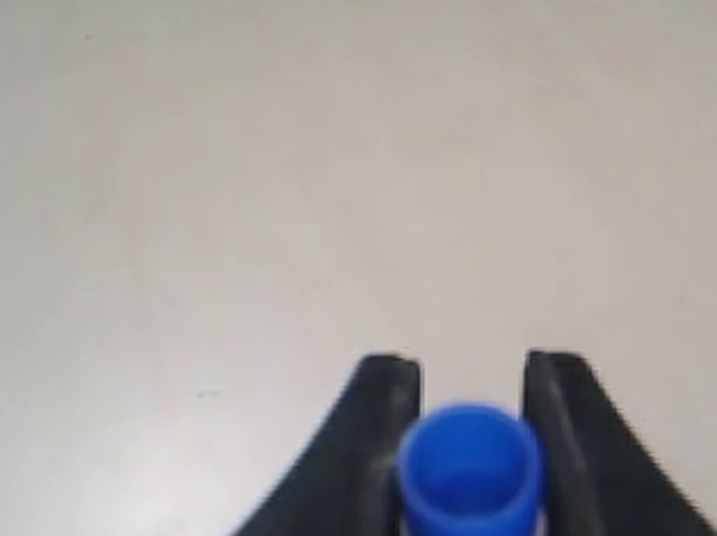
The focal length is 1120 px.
Prompt: Report the depth value at pixel (562, 169). Tell me briefly.
Response: Pixel (562, 169) sits about 48.4 cm away.

Prompt: Estimate the camera's range to pixel (508, 206). Tell me briefly.
Response: Looks like 46.5 cm.

Prompt: At what distance from the camera does pixel (234, 468) appear? Tell me briefly.
Response: Around 36.5 cm.

Prompt: Tell me the distance from the viewpoint to pixel (572, 85). Tell me briefly.
Response: I'd say 54.1 cm.

Prompt: What's the distance to pixel (556, 486) from the camera position? Tell me briefly.
Response: Roughly 9.4 cm from the viewpoint.

Prompt: Pixel (339, 133) is less than 100 cm from camera, true? True or false?
Response: True.

Prompt: Pixel (690, 313) from pixel (234, 468), distance? Tell me briefly.
Response: My estimate is 17.2 cm.

Prompt: How far does the camera sit from pixel (690, 313)? Tell me briefly.
Response: About 41.0 cm from the camera.

